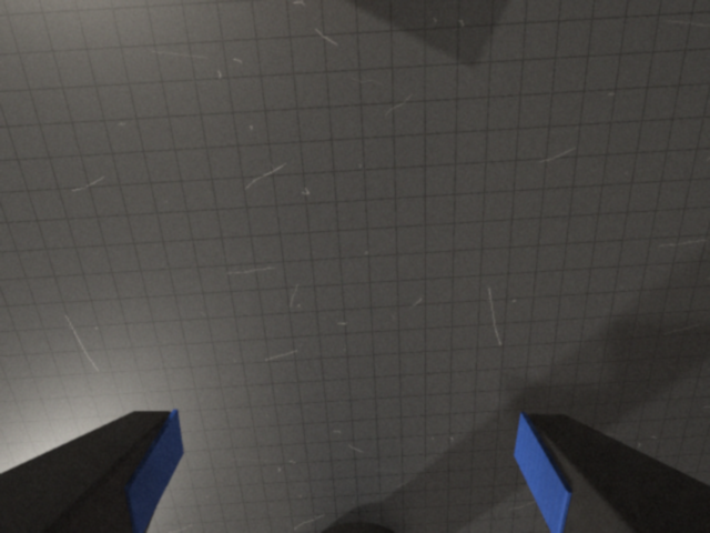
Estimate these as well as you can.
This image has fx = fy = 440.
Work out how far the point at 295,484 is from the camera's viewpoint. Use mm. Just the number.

328

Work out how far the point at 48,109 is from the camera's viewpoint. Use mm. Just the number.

234

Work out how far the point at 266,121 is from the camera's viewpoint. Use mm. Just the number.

239

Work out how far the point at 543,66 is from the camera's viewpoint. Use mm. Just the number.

234

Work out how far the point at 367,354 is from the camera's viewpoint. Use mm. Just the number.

292

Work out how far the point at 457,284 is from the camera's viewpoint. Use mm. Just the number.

276

